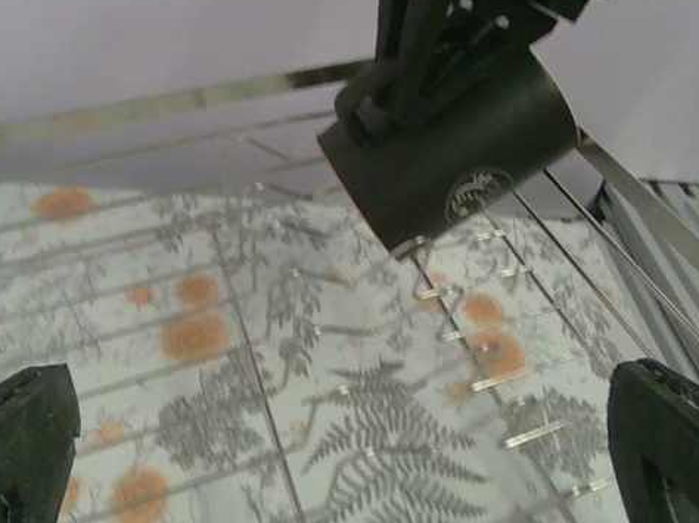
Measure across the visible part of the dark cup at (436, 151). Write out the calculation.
True span ~ 10.8 cm
Opposite edges: (352, 198), (555, 86)
Apparent span = sqrt((555 - 352)**2 + (198 - 86)**2) = 232 px
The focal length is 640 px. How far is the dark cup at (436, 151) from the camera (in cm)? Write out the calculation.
Depth = focal length * true span / apparent span = 640 * 10.8 / 232 = 29.8 cm
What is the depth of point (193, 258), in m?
0.467
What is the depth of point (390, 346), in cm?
41.6
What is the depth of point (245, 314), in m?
0.427
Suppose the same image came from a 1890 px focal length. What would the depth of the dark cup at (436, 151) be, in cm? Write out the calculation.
Depth = focal length * true span / apparent span = 1890 * 10.8 / 232 = 88.0 cm
